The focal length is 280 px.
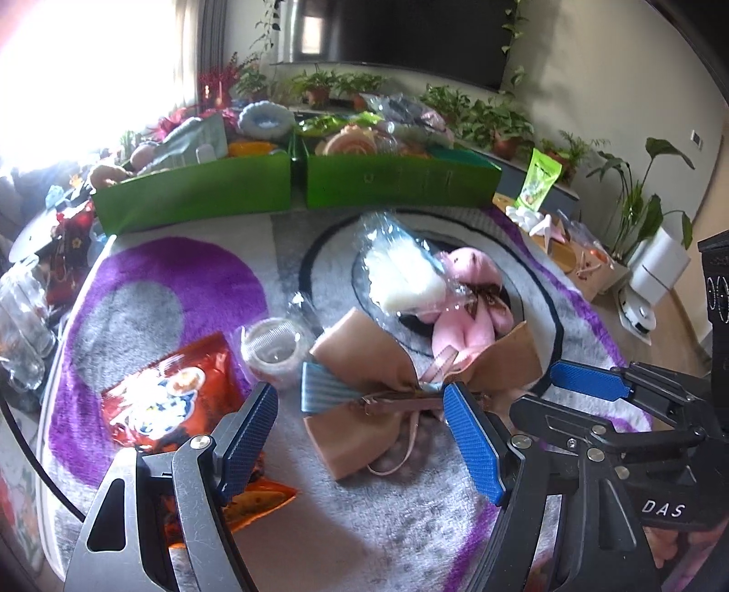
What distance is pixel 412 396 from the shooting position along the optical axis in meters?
0.15

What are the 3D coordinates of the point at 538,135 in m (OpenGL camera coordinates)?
(0.969, 0.970, -1.090)

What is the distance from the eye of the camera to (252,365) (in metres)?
0.15

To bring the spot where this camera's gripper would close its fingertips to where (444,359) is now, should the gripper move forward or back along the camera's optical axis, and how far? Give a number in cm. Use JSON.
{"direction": "forward", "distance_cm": 2.6}

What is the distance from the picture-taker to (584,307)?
252 mm

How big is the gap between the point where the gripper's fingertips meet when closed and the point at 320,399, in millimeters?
26

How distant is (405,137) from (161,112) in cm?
256.1

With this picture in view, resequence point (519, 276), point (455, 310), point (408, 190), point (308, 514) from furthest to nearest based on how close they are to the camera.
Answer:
point (408, 190)
point (519, 276)
point (455, 310)
point (308, 514)

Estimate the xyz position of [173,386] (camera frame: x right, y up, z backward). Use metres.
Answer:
(-0.104, -0.042, -0.126)

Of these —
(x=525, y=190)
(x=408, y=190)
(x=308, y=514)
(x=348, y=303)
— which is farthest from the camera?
(x=525, y=190)

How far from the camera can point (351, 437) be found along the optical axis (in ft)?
0.45

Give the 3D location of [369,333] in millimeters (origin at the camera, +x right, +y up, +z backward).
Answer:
(4, -12, -159)

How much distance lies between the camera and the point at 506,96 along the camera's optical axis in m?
1.03

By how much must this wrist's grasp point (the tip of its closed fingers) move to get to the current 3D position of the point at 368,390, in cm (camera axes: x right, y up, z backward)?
(0.4, -1.0, -2.4)

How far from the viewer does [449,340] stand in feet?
0.59

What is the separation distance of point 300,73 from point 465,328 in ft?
7.03

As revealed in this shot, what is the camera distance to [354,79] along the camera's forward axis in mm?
1210

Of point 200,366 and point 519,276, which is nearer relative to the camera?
point 200,366

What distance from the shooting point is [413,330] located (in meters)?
0.21

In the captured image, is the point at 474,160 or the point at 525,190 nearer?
the point at 474,160

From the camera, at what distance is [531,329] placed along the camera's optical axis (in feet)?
0.72

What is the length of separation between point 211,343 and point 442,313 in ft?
0.52

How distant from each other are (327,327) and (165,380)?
11.6 cm

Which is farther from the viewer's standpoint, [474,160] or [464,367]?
[474,160]

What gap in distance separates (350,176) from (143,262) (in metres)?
0.25

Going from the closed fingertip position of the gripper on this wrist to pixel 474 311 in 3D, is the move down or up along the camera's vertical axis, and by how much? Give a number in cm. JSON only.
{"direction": "up", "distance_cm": 3.5}

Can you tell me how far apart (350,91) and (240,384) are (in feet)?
5.75
